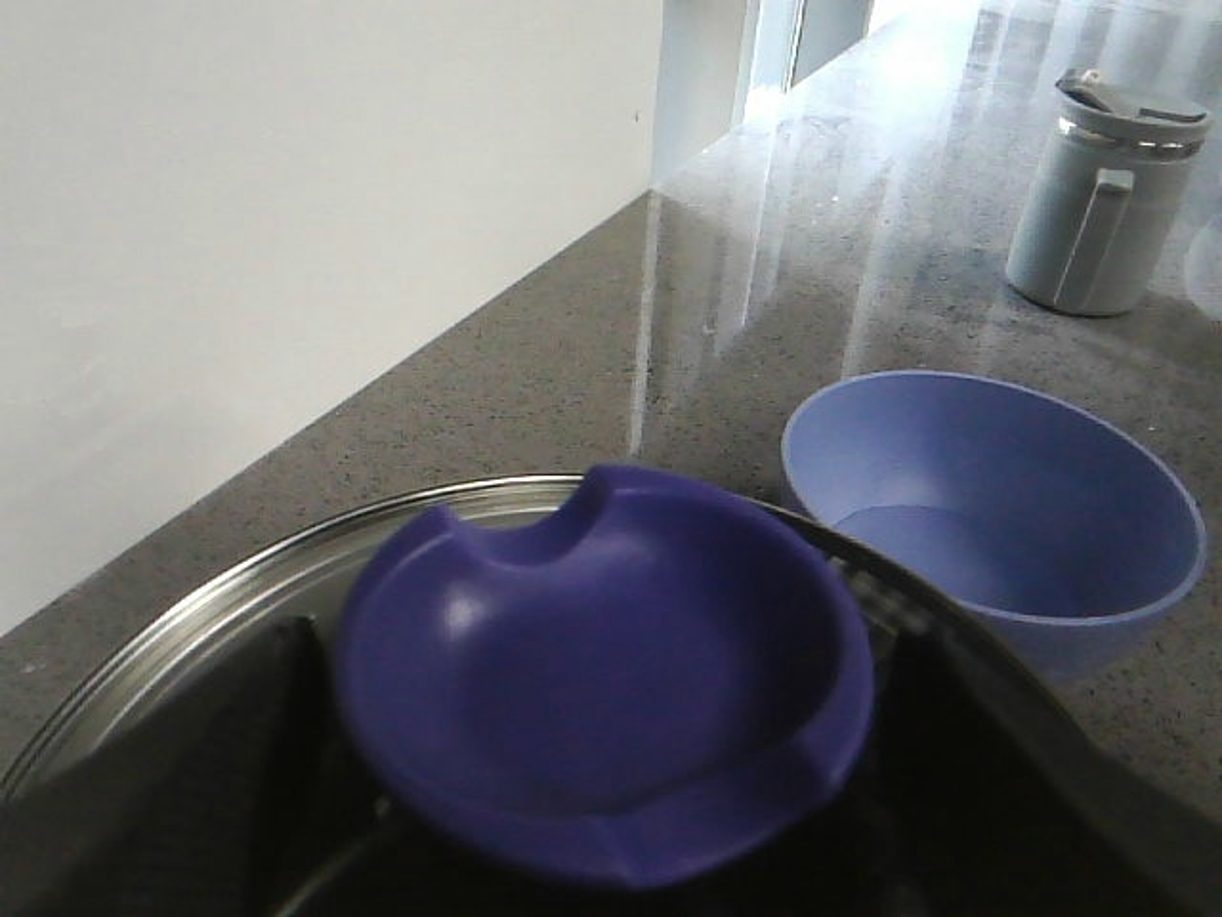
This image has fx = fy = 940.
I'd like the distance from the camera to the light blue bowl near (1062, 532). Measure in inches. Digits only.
16.0
